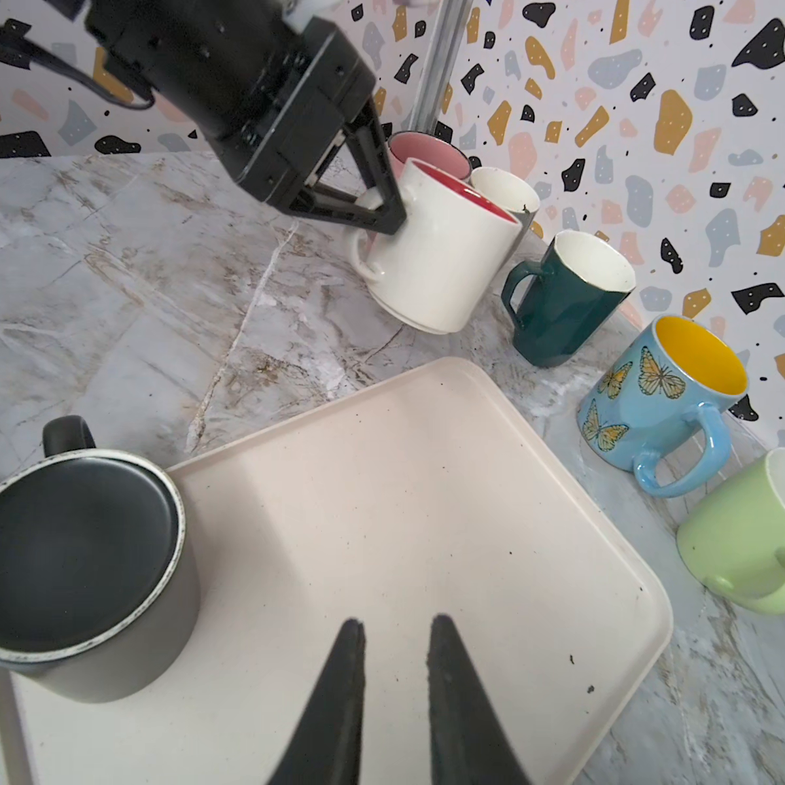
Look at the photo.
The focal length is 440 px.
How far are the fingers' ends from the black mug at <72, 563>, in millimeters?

149 millimeters

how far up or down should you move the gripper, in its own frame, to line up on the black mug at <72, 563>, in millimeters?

47 millimeters down

